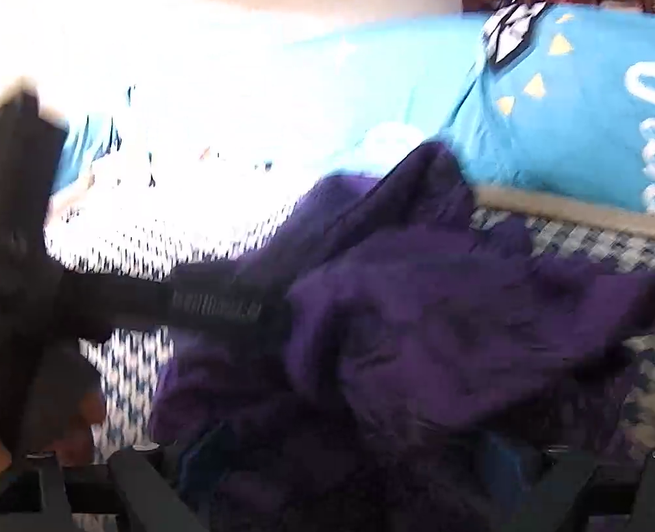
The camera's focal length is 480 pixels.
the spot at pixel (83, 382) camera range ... 18.8 cm
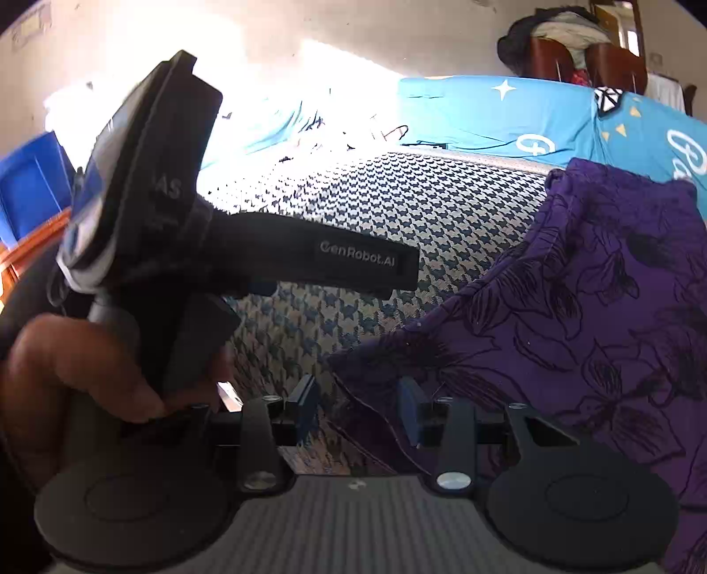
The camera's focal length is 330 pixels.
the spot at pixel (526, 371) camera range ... 17.9 cm
